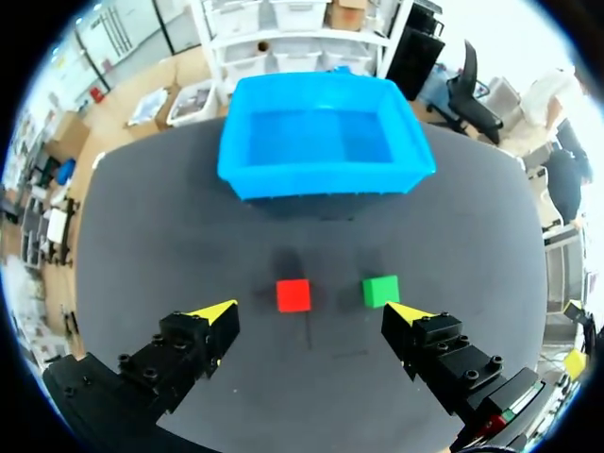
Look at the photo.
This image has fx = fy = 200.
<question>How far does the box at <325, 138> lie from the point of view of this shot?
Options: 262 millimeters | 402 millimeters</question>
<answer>262 millimeters</answer>
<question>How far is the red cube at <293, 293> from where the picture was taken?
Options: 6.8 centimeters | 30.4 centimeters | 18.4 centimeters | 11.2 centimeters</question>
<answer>18.4 centimeters</answer>
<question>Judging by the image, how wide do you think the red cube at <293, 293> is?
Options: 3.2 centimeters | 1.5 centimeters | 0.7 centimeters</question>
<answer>3.2 centimeters</answer>
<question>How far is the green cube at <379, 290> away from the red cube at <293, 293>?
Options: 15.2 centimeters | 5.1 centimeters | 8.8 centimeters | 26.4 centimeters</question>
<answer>8.8 centimeters</answer>
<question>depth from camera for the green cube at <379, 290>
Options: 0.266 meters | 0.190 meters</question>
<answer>0.190 meters</answer>
